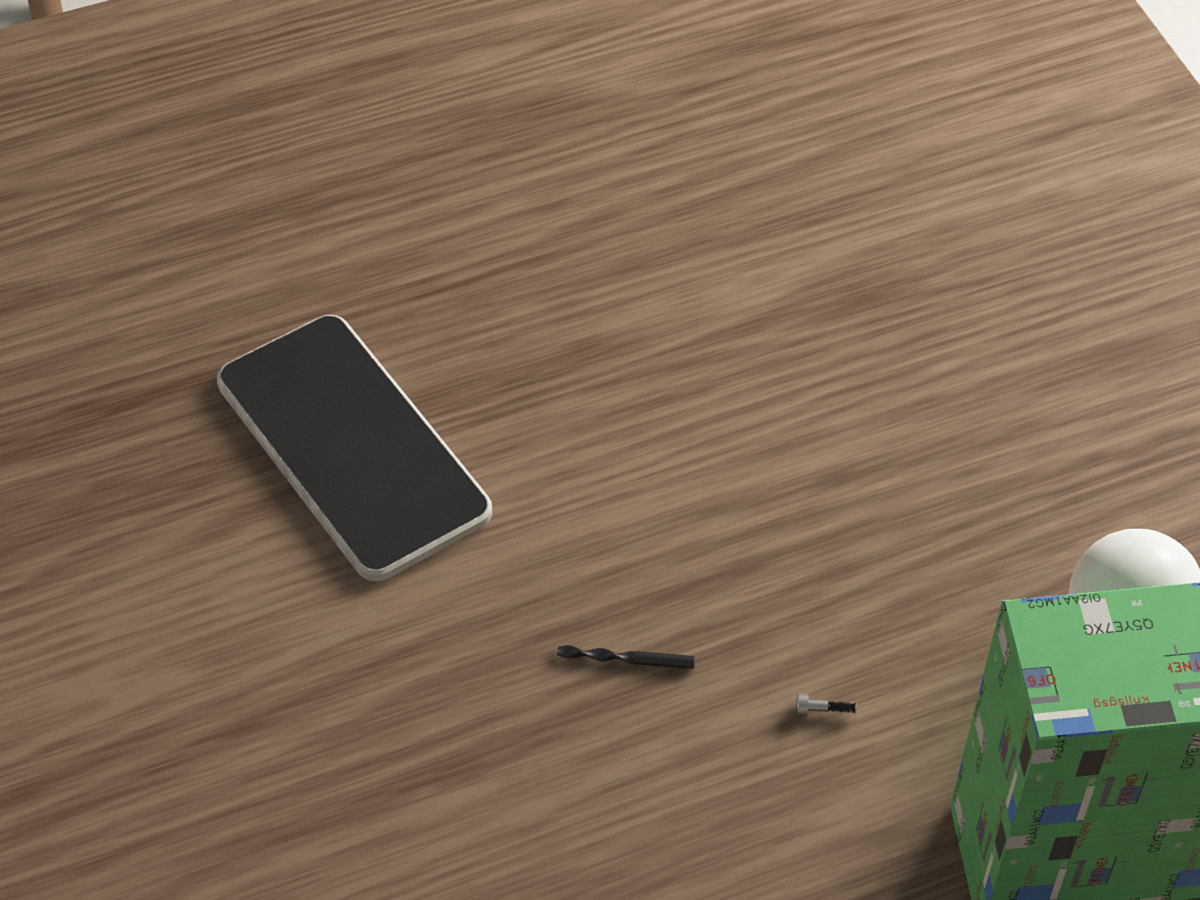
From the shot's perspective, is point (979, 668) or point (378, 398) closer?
point (979, 668)

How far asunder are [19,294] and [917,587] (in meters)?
0.450

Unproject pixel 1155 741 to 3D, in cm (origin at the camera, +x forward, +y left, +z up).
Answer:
(94.1, -20.1, -10.5)

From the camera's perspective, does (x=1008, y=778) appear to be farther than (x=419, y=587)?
No

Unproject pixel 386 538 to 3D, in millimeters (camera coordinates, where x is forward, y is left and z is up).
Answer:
(1158, 95, -39)

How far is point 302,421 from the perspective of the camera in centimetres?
119.6

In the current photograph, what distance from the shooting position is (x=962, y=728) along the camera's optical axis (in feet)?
3.653

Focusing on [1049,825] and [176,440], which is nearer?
[1049,825]

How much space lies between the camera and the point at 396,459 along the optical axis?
3.884 feet

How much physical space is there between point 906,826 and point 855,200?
35.0cm

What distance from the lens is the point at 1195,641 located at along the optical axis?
0.955 meters

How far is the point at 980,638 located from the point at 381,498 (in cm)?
27.3

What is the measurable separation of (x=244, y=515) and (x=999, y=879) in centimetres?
37.9

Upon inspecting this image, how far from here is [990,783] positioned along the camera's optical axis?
1.011 metres

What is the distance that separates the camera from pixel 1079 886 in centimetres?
102.9

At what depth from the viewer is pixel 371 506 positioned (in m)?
1.168

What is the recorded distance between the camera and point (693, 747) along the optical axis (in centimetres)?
110.6
